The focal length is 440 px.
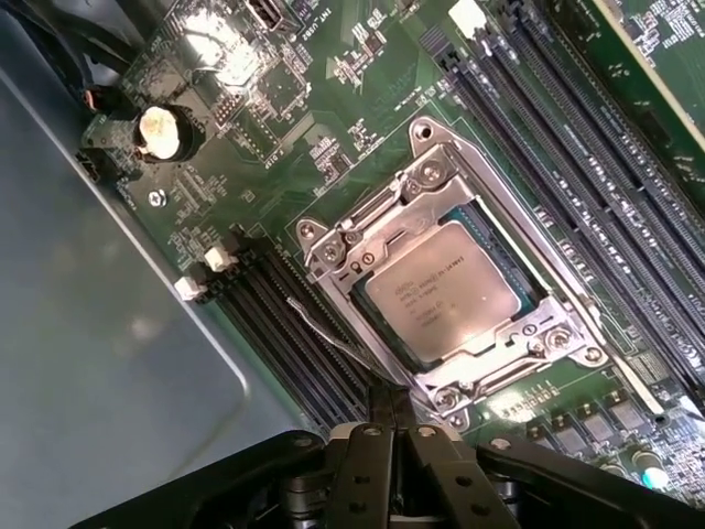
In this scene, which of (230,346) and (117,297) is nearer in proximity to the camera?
(117,297)

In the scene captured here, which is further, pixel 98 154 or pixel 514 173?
pixel 98 154

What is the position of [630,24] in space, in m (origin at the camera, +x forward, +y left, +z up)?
(0.119, -0.077, 0.068)

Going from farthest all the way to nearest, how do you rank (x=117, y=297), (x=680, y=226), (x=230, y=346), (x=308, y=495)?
(x=230, y=346), (x=117, y=297), (x=680, y=226), (x=308, y=495)

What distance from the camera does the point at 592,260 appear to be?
13.6cm

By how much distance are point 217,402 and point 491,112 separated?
14.5 cm

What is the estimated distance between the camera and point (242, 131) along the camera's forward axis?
0.164 metres

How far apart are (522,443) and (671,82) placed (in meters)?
0.107

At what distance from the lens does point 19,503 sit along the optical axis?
0.109 m

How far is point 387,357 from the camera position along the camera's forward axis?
0.166m

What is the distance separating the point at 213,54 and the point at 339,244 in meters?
0.084

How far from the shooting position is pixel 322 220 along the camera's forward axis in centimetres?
16.4

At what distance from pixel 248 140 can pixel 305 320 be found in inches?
2.86

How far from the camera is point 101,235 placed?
0.578 feet

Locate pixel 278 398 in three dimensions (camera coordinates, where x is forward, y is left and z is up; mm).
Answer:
(191, 33, -56)

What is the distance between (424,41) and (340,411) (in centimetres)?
14.0

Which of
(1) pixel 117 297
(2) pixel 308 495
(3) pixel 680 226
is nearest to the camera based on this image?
(2) pixel 308 495

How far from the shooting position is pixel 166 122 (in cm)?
16.6

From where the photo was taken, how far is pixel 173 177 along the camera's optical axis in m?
0.179

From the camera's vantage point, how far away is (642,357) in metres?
0.142

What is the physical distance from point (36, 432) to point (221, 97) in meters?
0.124

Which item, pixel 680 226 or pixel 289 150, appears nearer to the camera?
pixel 680 226

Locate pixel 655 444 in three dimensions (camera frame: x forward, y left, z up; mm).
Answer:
(149, -105, -60)
